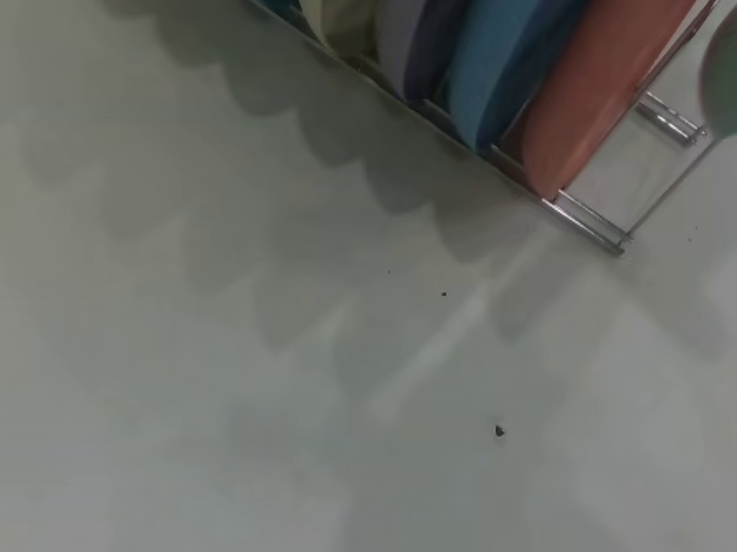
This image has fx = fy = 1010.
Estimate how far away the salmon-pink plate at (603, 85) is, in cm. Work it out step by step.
Physical size ≈ 3.1 cm
Opposite edges: (560, 58), (632, 103)
Size in the image = √((632 - 560)² + (103 - 58)²) = 85 px
Depth = focal length · physical size / size in the image = 1010 · 3.1 / 85 = 36.8 cm
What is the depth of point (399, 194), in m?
0.465
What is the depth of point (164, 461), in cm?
38.9
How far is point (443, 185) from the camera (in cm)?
47.4
